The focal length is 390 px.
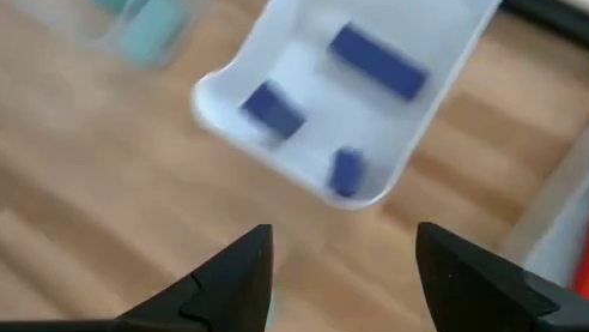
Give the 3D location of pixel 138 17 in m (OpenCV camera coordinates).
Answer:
(-0.136, -0.129, 0.346)

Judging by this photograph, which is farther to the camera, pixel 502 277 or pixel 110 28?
pixel 110 28

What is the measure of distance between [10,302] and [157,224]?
159mm

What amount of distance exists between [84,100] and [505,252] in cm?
37.8

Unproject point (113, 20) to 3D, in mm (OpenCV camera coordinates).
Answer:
(-166, -133, 365)

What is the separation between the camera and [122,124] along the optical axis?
1.158ft

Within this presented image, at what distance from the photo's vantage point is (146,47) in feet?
1.106

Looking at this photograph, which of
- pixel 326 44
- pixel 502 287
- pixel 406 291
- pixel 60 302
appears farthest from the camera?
pixel 60 302

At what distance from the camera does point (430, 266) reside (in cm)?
9.3

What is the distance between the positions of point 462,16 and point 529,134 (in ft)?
0.344

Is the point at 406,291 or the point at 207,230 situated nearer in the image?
the point at 406,291

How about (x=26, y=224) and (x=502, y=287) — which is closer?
(x=502, y=287)

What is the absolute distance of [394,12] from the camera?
1.016 feet

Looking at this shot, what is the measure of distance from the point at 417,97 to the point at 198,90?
16.3 centimetres

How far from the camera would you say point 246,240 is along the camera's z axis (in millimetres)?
95

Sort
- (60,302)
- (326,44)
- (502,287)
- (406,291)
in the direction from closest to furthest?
(502,287)
(406,291)
(326,44)
(60,302)

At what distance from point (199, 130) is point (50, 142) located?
0.146 meters

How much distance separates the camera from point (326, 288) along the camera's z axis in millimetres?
301

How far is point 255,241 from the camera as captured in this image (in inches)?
3.67

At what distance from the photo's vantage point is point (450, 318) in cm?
8.3

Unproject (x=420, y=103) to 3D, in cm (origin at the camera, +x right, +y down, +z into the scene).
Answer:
(9.8, -4.8, 29.8)

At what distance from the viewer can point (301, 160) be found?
31.5cm

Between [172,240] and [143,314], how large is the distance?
0.284 m
